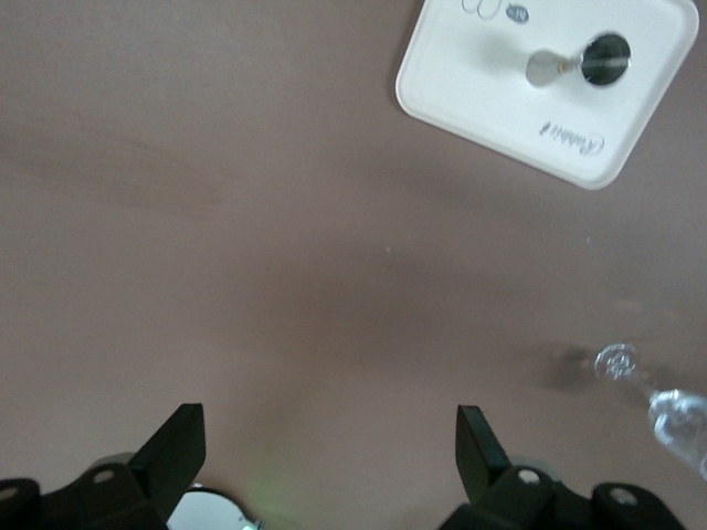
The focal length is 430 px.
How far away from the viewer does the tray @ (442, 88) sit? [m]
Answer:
0.492
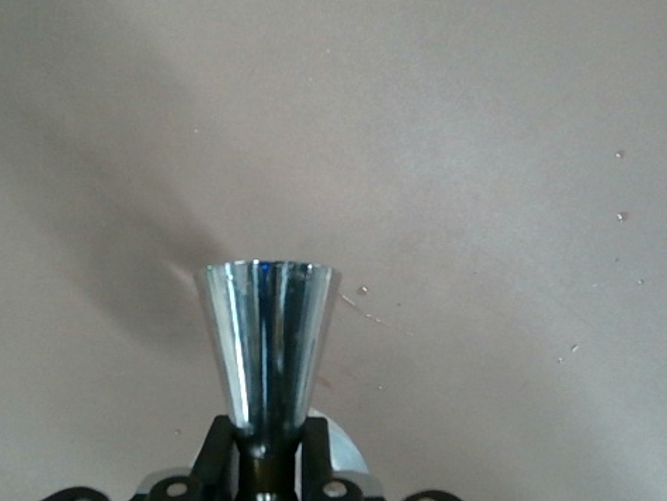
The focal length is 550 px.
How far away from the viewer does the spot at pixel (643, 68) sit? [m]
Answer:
0.308
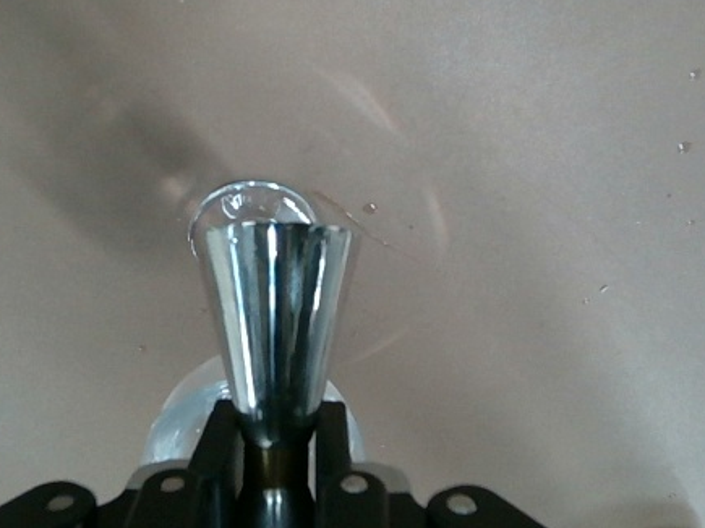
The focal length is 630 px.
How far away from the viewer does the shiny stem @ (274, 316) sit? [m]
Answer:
0.142
